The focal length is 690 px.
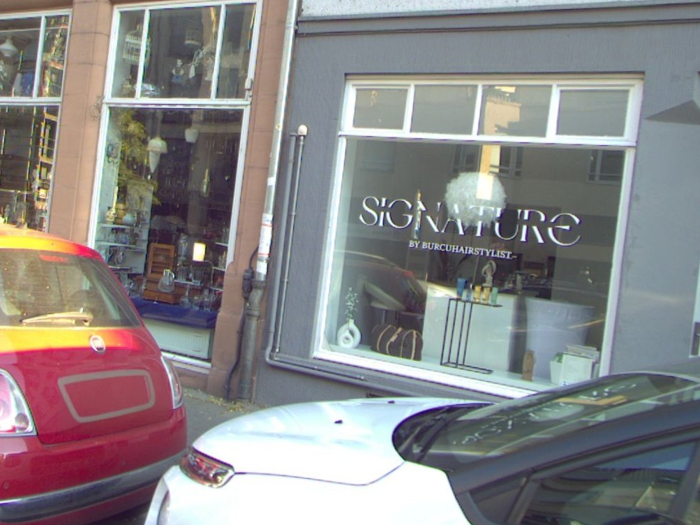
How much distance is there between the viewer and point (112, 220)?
24.6 ft

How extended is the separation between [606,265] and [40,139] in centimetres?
1116

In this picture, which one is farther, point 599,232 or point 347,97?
point 599,232

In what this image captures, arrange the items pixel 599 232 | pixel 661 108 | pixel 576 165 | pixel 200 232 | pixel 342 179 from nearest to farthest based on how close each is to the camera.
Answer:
pixel 661 108 < pixel 342 179 < pixel 576 165 < pixel 599 232 < pixel 200 232

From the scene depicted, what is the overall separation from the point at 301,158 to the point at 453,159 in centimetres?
380

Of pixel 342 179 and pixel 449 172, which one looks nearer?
pixel 342 179

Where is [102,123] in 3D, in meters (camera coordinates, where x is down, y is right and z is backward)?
(-1.52, -2.79, -7.41)

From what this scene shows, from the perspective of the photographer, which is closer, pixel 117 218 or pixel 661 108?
pixel 661 108

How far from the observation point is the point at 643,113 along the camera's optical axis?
5.63 metres

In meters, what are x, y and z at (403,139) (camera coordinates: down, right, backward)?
(-1.04, 0.45, -6.21)

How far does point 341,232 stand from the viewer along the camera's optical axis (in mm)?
6764

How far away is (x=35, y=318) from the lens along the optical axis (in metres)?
3.70

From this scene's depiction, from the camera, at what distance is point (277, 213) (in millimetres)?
6522

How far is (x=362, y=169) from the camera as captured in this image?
7.61 m

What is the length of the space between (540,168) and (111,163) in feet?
18.7

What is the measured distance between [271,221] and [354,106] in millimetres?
1275

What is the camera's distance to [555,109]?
5863 mm

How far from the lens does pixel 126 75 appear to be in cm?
773

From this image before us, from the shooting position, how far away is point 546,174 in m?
10.3

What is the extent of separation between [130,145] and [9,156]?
719 cm

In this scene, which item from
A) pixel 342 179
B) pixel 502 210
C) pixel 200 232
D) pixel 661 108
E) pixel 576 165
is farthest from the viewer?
pixel 200 232

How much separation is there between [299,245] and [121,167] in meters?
2.91

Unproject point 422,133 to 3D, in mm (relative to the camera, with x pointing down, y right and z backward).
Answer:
(-1082, 610, -6194)
